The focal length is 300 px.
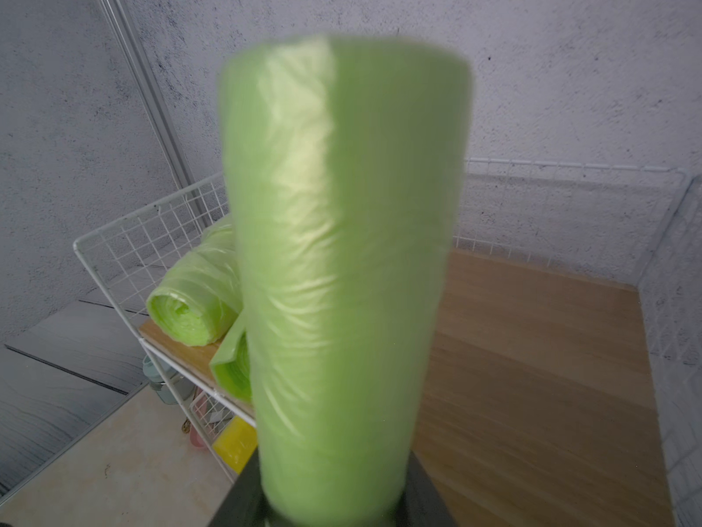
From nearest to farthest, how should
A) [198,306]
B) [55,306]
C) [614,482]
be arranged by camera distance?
[614,482]
[198,306]
[55,306]

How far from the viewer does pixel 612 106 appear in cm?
27.6

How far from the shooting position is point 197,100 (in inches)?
21.86

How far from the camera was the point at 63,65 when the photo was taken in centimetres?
48.4

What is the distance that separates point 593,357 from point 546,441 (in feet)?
0.196

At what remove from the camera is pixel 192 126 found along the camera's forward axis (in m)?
0.600

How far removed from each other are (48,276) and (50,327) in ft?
0.311

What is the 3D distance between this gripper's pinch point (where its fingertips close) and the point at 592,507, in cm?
10.0

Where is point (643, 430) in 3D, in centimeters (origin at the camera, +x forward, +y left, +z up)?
(12.9, -12.4, -6.6)

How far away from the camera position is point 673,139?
0.876ft

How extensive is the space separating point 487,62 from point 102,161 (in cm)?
66.0

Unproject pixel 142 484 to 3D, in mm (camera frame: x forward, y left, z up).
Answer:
(490, 376, -369)

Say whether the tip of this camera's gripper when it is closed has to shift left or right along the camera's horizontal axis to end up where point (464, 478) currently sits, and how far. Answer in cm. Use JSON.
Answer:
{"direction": "right", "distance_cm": 5.1}

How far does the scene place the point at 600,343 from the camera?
16.9 centimetres

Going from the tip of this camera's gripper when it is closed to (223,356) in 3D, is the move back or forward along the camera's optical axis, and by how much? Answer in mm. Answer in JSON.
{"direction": "forward", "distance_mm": 29}

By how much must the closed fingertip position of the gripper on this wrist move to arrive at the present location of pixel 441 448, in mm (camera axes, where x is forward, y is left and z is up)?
(37, -45, -21)

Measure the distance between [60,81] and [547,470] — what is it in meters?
0.767

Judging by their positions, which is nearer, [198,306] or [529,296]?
[198,306]

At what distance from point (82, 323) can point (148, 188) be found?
29.5 centimetres

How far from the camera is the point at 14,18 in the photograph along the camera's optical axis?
43.2 centimetres

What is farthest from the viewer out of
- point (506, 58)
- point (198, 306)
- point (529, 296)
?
point (506, 58)

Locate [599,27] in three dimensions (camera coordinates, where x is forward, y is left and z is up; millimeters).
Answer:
(259, -198, 176)

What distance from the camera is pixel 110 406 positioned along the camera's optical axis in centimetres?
64.8

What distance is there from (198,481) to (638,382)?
616mm

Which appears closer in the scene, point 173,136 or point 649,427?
point 649,427

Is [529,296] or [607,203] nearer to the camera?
[529,296]

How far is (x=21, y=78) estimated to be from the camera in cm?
44.8
